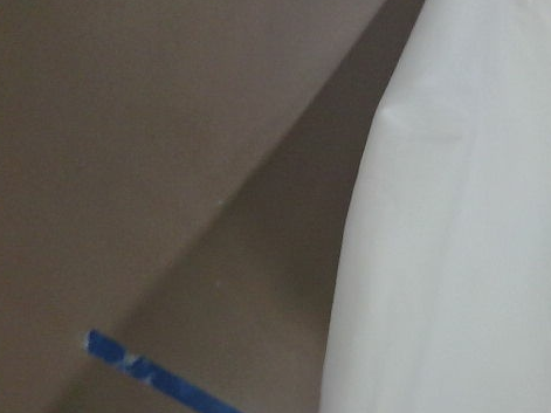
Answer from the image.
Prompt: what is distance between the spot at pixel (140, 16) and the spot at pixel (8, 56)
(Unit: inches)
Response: 2.2 inches.

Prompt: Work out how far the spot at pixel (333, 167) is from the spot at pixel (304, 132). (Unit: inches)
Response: 0.9 inches.

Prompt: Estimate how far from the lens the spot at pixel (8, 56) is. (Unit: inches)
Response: 9.0 inches.

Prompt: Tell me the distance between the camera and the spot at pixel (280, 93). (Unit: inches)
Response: 10.1 inches.

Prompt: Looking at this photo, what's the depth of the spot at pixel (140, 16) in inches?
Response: 9.5 inches.

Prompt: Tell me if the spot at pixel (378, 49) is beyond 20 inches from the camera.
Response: No.

